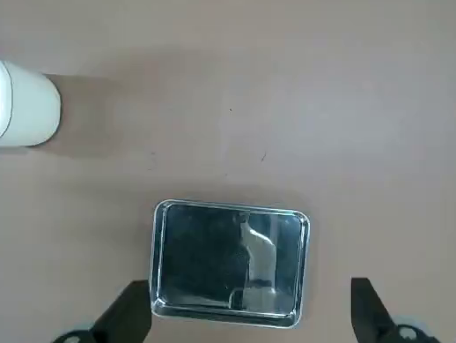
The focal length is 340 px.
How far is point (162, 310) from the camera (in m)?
0.58
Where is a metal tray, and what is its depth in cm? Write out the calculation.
Location: (229, 261)
Edges: (151, 255), (304, 270)
Span in the image = √((304 - 151)² + (270 - 255)²) = 154 px
Physical span ≈ 26.4 cm
Distance from the camera = focal length × physical span / span in the image = 340 × 26.4 / 154 = 58.3 cm
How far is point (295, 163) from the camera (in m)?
0.59
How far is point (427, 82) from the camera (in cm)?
58.2
